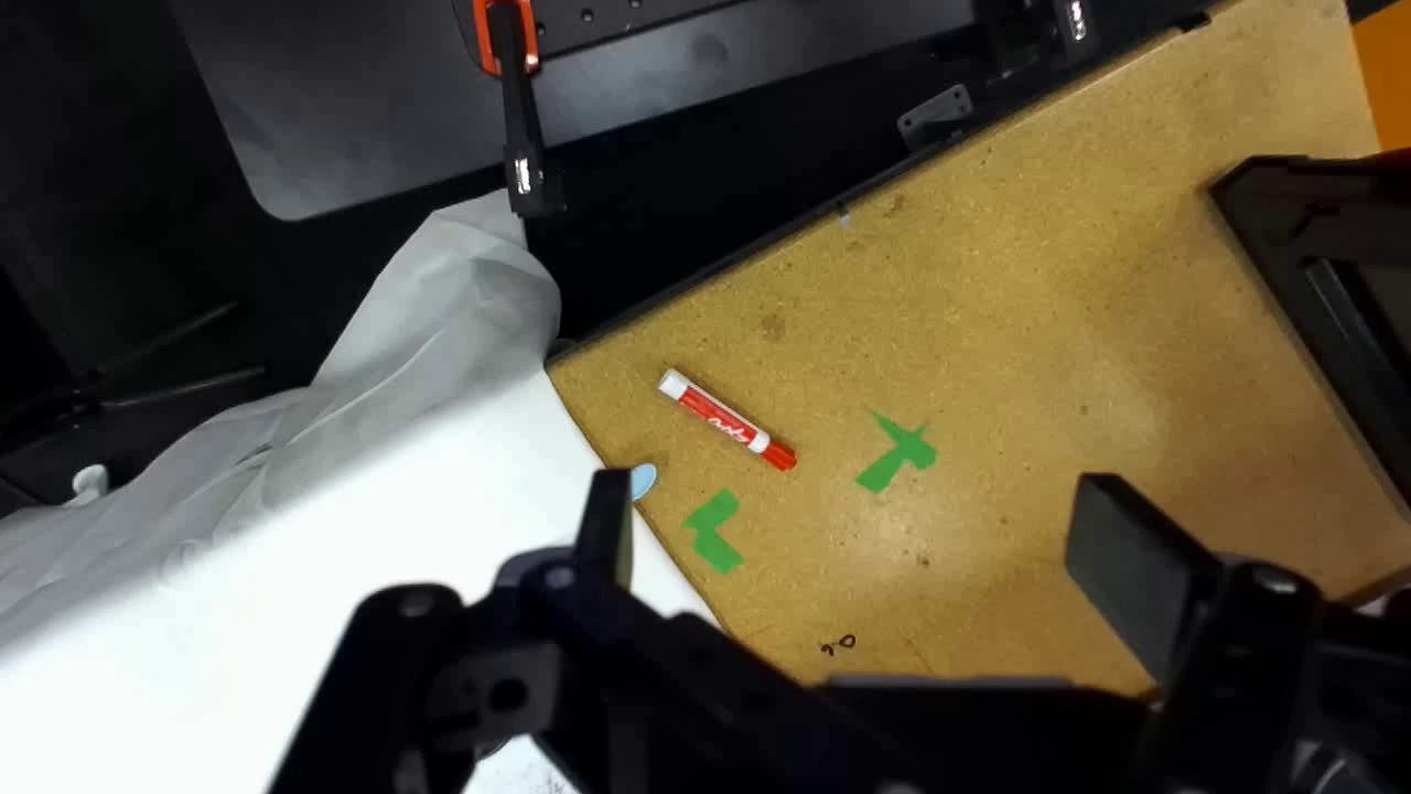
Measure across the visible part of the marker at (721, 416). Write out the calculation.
Real size ≈ 11.9 cm
Endpoints: (662, 377), (794, 465)
Size in the image = √((794 - 662)² + (465 - 377)²) = 159 px
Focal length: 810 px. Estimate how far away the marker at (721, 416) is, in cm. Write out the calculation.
Depth = focal length · real size / size in the image = 810 · 11.9 / 159 = 60.6 cm
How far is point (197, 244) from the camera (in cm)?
124.3
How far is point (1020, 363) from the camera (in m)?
0.606
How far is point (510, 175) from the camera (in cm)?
42.0
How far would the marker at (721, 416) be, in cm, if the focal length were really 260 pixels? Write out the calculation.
Depth = focal length · real size / size in the image = 260 · 11.9 / 159 = 19.5 cm
